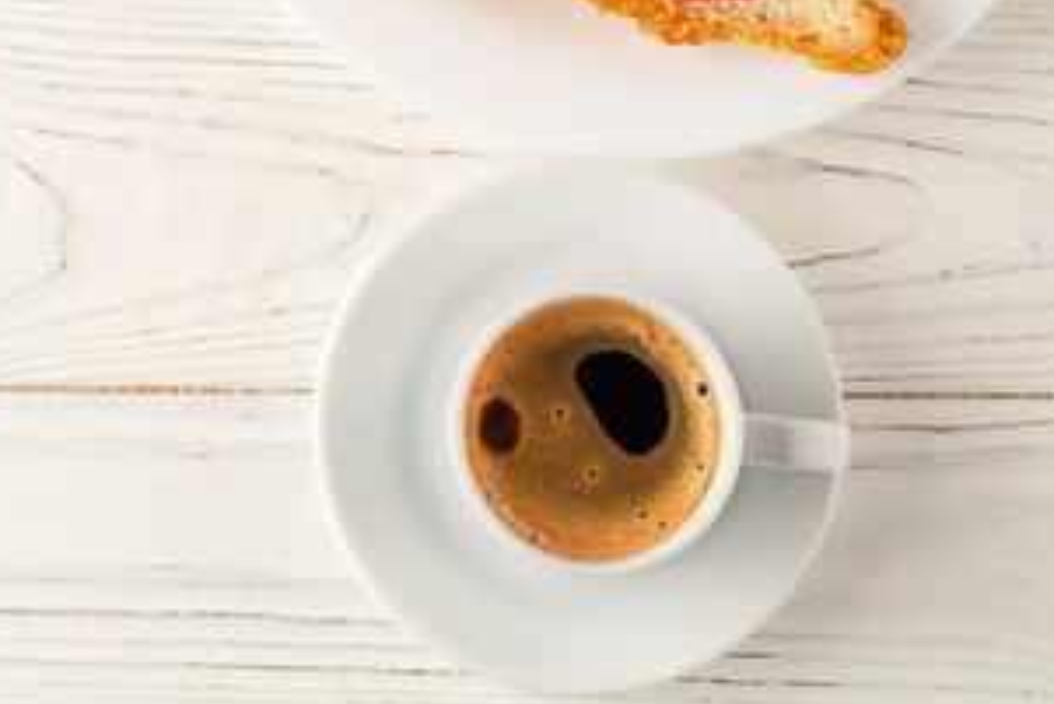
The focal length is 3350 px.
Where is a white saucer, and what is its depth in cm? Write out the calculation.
Location: (414, 429)
Opposite edges: (548, 169), (583, 688)
Size in the image = sqrt((583 - 548)^2 + (688 - 169)^2) = 520 px
Actual size ≈ 11.8 cm
Depth = focal length * actual size / size in the image = 3350 * 11.8 / 520 = 76.0 cm
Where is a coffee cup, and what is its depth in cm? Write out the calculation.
Location: (611, 432)
Opposite edges: (449, 415), (849, 457)
Size in the image = sqrt((849 - 449)^2 + (457 - 415)^2) = 402 px
Actual size ≈ 9.0 cm
Depth = focal length * actual size / size in the image = 3350 * 9.0 / 402 = 75.0 cm
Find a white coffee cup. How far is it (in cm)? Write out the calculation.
Location: (730, 453)
Opposite edges: (449, 408), (849, 453)
Size in the image = sqrt((849 - 449)^2 + (453 - 408)^2) = 403 px
Actual size ≈ 8.9 cm
Depth = focal length * actual size / size in the image = 3350 * 8.9 / 403 = 74.0 cm
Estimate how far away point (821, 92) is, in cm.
75.3
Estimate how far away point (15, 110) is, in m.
0.793
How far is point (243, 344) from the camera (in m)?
0.791
